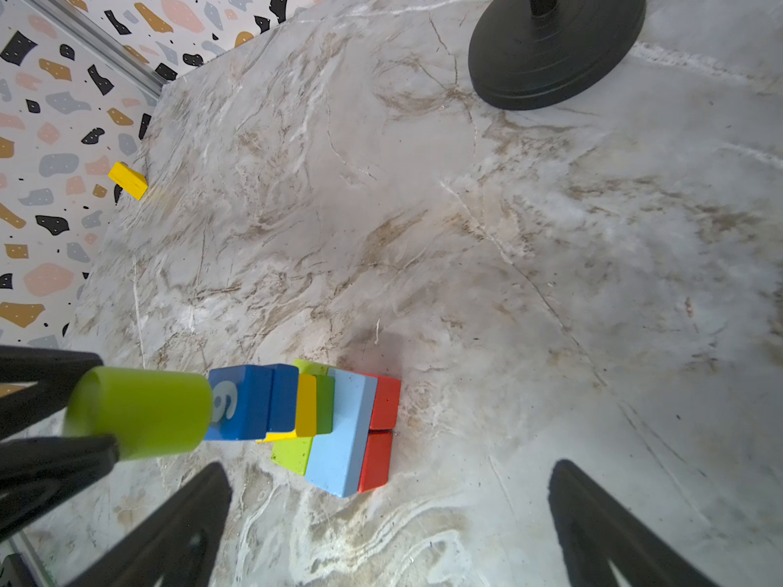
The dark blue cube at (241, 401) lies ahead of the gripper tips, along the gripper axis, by 47 millimetres.
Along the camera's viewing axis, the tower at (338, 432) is 185 millimetres out.
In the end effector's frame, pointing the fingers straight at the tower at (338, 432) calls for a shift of 27 millimetres to the left and 62 millimetres down.
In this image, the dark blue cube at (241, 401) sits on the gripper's left.
